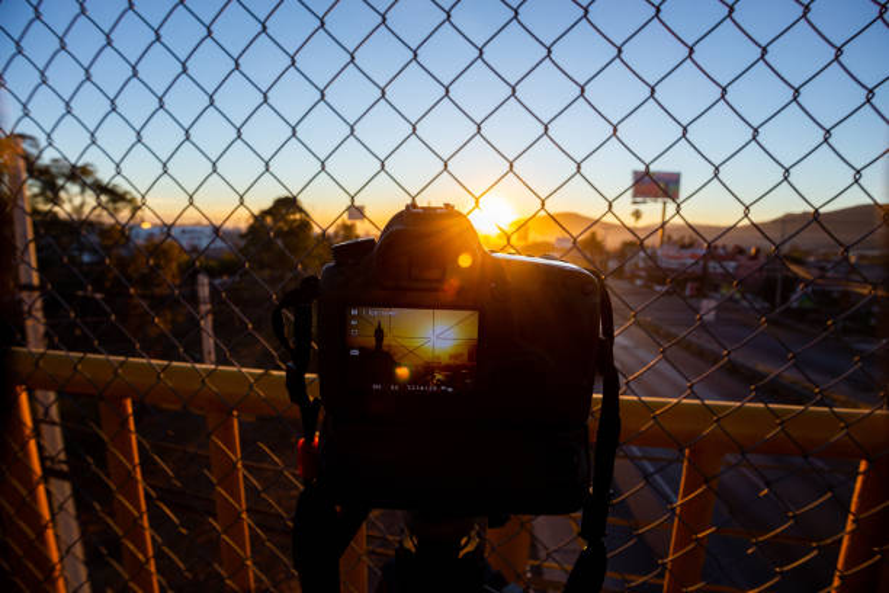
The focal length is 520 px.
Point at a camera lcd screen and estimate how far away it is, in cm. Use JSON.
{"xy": [411, 349], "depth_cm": 25.0}
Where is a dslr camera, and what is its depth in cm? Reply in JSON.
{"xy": [448, 391], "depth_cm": 25.1}
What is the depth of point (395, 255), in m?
0.238
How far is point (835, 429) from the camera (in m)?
0.346
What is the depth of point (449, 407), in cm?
25.1
